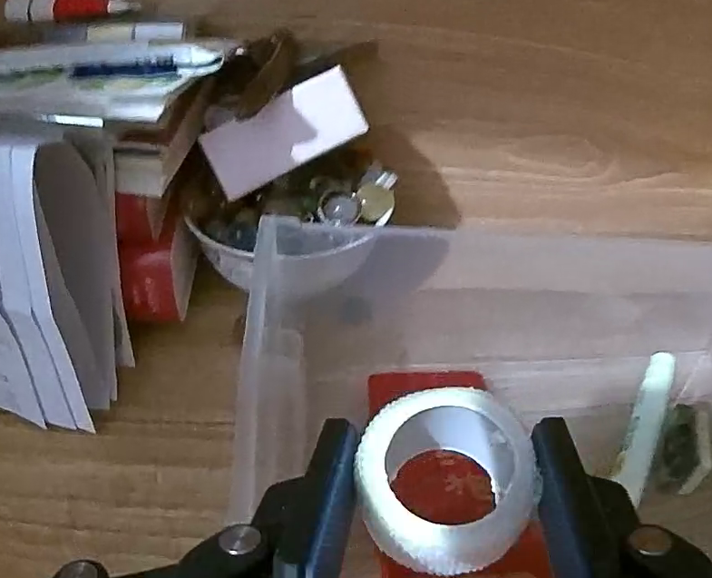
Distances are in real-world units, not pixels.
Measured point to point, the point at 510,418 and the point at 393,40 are 245 mm apart.
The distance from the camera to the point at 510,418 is 112 mm.
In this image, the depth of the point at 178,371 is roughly 258 mm.
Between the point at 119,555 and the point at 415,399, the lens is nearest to the point at 415,399.
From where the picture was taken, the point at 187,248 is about 268 mm away.
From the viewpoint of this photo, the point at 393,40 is 291 mm away.
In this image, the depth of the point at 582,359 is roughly 277 mm.
